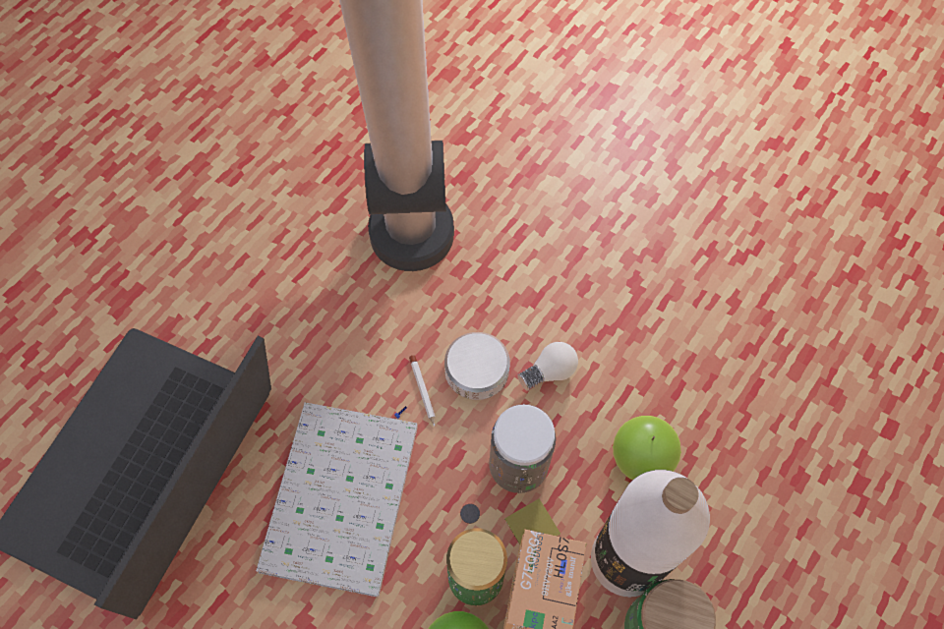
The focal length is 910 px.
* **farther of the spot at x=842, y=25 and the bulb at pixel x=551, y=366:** spot at x=842, y=25
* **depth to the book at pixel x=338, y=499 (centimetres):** 111.8
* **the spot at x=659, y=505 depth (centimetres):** 84.5
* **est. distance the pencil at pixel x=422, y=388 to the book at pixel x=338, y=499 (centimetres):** 17.8
